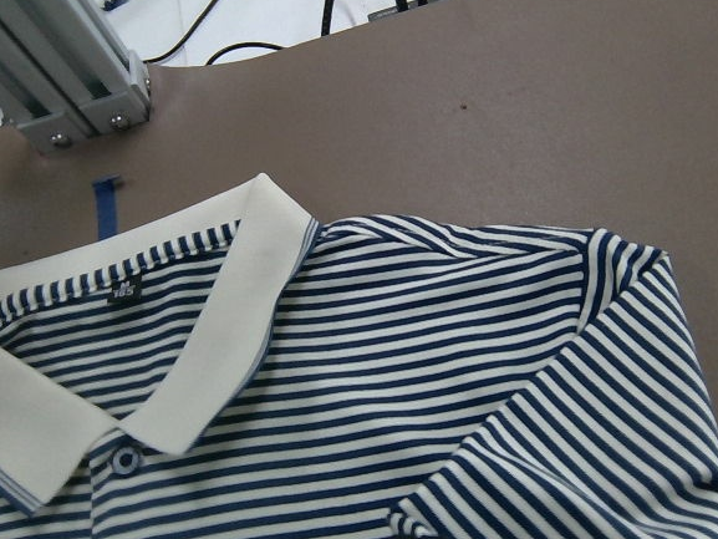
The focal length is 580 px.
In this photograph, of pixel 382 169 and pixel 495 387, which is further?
pixel 382 169

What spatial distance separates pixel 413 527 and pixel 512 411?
0.172ft

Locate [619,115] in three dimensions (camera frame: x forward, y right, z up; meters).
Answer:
(0.265, 0.122, 0.072)

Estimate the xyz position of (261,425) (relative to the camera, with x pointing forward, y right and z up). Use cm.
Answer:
(22.6, -3.8, -6.0)

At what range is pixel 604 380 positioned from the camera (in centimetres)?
20.4

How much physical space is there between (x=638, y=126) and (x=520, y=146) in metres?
0.054

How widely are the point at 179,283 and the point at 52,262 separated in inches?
2.64

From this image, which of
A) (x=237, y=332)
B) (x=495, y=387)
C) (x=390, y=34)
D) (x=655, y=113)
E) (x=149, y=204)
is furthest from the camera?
(x=390, y=34)

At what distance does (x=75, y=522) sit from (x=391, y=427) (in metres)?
0.126

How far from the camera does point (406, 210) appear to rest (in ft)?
0.864

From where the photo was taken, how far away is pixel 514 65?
28.9 cm

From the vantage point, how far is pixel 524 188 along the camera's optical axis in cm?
25.7

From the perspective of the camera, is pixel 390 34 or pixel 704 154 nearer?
pixel 704 154

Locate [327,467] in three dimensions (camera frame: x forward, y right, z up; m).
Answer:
(0.214, -0.011, -0.073)

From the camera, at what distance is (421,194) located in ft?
0.871

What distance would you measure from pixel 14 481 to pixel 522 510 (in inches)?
7.51

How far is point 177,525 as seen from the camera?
214 mm

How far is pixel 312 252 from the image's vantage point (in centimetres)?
25.2

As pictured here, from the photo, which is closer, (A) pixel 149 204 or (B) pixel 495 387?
(B) pixel 495 387

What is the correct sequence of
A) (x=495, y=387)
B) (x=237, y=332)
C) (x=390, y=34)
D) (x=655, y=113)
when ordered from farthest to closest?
1. (x=390, y=34)
2. (x=655, y=113)
3. (x=237, y=332)
4. (x=495, y=387)

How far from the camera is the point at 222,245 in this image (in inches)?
10.33

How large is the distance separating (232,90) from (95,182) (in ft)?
0.285

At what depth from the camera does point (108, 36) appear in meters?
0.282
